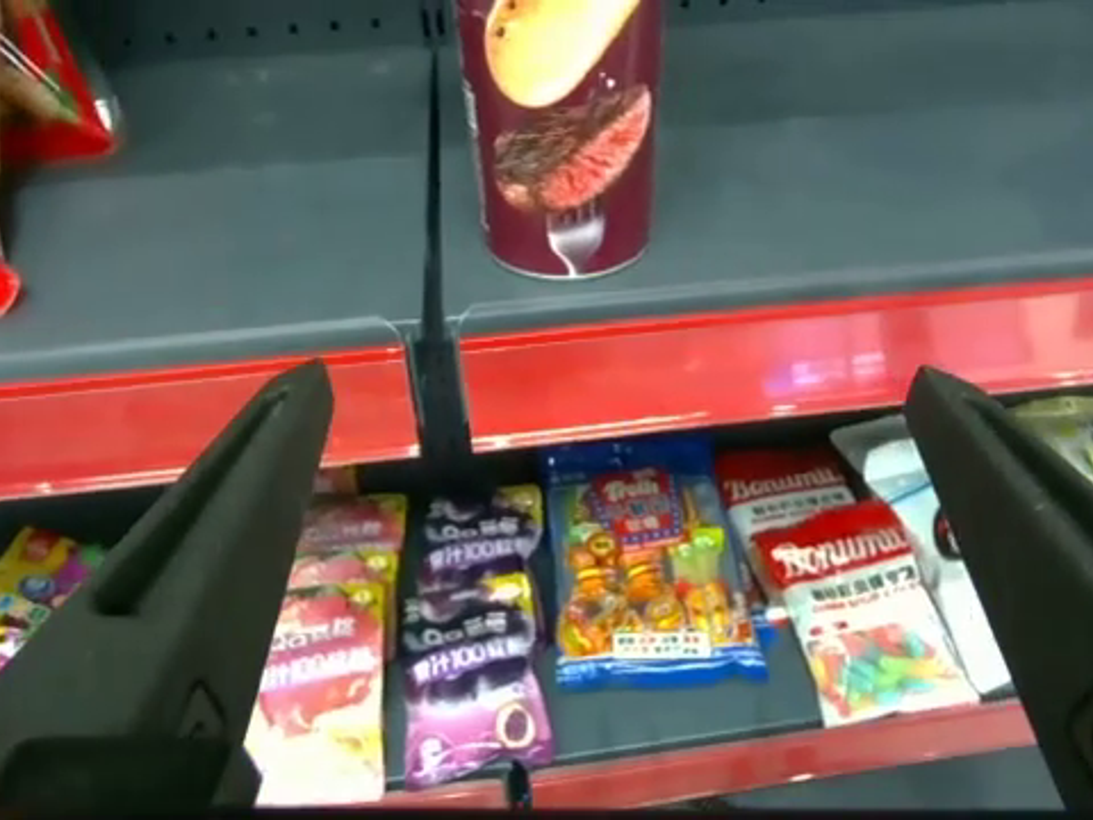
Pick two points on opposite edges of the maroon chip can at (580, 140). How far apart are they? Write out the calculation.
True size: about 5.9 cm
Endpoints: (474, 140), (654, 140)
Apparent size = 654 - 474 = 180 px
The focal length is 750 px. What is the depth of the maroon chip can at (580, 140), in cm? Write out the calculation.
Distance = focal length * true size / apparent size = 750 * 5.9 / 180 = 24.6 cm
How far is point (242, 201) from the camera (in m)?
0.321
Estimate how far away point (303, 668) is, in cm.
55.1
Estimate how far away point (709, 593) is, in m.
0.593
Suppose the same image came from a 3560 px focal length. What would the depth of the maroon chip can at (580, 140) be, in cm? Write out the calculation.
Distance = focal length * true size / apparent size = 3560 * 5.9 / 180 = 116.7 cm
